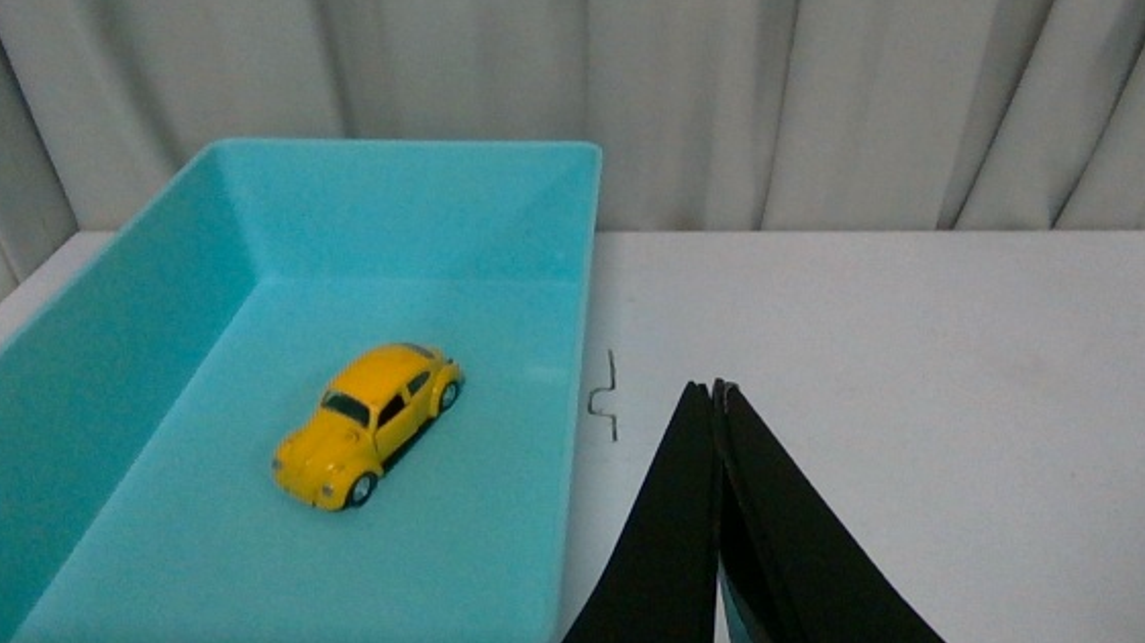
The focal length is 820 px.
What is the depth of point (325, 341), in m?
0.493
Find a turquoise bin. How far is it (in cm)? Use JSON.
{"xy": [143, 560], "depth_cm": 36.8}
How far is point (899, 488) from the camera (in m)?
0.416
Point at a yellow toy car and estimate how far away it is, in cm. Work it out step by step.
Pixel: (392, 388)
Endpoints: (298, 497), (433, 347)
Apparent size = √((433 - 298)² + (497 - 347)²) = 202 px
Actual size ≈ 9.6 cm
Depth = focal length · actual size / apparent size = 820 · 9.6 / 202 = 39.0 cm
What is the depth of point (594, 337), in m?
0.502
